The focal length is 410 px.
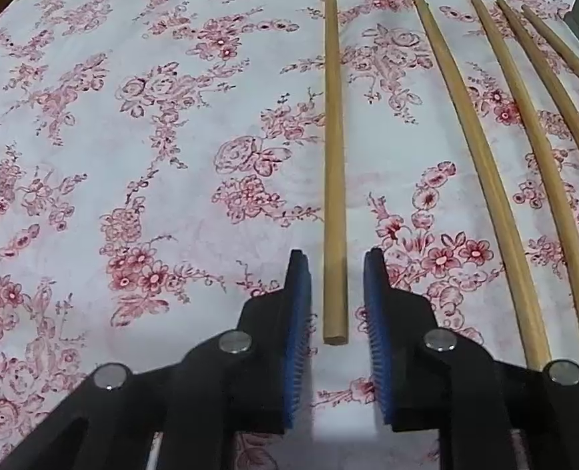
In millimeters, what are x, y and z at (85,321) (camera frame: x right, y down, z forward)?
(-73, 33, 132)

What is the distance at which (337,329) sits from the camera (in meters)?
0.12

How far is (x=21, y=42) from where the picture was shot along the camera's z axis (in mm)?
239

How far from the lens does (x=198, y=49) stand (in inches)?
7.95

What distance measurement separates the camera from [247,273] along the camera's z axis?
13.6cm

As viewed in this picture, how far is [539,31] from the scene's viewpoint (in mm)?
188

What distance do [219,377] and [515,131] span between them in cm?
15.4

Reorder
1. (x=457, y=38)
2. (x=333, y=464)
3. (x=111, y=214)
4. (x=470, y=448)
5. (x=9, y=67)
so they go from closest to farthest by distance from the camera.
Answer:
(x=470, y=448) < (x=333, y=464) < (x=111, y=214) < (x=457, y=38) < (x=9, y=67)

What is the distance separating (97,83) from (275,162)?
0.397ft

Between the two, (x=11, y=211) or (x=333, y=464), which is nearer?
(x=333, y=464)

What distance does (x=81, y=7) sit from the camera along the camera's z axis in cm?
25.2

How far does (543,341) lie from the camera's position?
110mm

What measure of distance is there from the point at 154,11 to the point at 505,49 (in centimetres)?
21.8

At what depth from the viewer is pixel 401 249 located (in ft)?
0.44

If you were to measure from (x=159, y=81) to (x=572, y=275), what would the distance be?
0.668 ft

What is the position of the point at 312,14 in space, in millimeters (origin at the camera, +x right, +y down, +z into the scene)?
(11, -125, 209)

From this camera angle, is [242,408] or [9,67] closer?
[242,408]

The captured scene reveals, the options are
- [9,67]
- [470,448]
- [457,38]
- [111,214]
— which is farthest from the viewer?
[9,67]

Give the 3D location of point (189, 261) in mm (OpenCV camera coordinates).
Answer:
(-35, 10, 140)

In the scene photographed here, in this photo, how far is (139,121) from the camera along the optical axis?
0.18 m

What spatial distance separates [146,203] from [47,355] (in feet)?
0.23

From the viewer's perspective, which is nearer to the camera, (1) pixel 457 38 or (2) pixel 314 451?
(2) pixel 314 451

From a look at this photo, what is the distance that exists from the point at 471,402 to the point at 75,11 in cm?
33.6
